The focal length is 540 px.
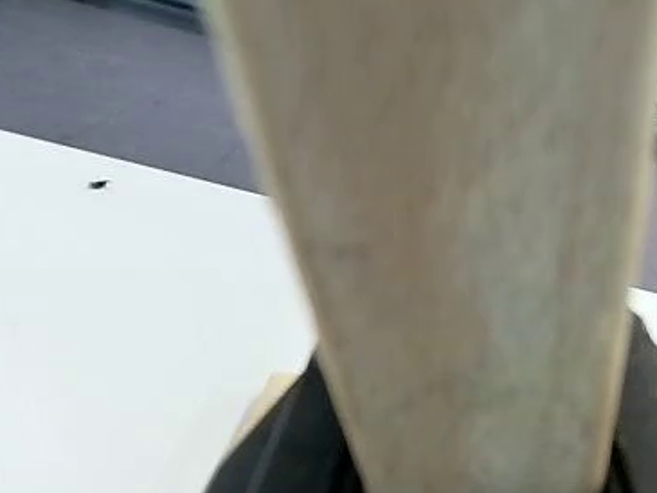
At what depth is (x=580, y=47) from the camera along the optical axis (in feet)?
0.13

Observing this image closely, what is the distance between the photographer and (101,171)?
536mm

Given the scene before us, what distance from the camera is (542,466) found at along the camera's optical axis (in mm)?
51

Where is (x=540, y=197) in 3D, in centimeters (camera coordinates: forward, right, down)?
(4.4, 1.8, -0.4)

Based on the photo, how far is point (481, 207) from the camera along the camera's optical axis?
0.148 ft

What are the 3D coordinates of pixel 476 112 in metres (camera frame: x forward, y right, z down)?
(0.042, 0.012, -0.011)

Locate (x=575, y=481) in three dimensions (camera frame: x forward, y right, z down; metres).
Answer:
(0.051, 0.025, 0.024)

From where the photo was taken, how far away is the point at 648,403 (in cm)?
5.4

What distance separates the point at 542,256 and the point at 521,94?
0.01m

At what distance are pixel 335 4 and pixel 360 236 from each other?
0.060 ft

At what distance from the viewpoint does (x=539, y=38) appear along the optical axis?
4.0 centimetres

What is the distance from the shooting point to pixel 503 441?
0.05m

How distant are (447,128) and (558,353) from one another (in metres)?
0.02

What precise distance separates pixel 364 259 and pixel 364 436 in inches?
0.75

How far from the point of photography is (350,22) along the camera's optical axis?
0.137 feet

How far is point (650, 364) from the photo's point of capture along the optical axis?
0.195 ft

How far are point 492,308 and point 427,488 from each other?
0.070 ft
